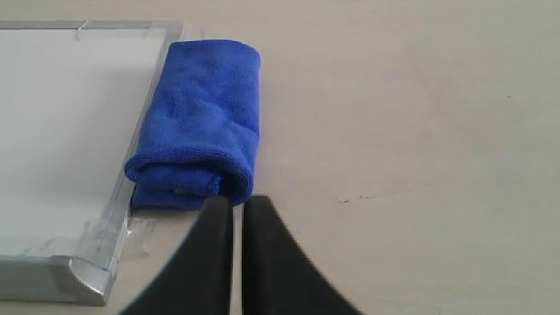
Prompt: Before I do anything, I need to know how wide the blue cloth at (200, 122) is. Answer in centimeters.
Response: Close to 8.4 centimeters.

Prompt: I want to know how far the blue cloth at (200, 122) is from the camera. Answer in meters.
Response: Roughly 0.364 meters from the viewpoint.

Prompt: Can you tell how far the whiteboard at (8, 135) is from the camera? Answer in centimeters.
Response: It's 41.2 centimeters away.

